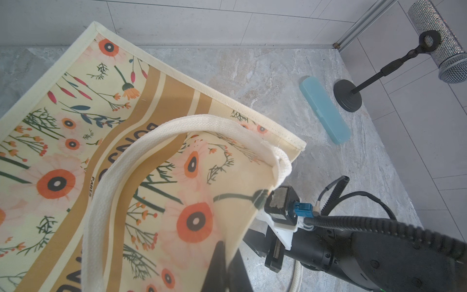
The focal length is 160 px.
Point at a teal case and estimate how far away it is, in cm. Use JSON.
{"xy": [315, 94], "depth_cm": 50.9}
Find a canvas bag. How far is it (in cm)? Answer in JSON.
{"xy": [111, 92], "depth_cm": 29.0}
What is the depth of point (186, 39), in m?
0.417
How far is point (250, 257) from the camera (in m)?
0.331
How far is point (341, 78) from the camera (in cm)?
60.1
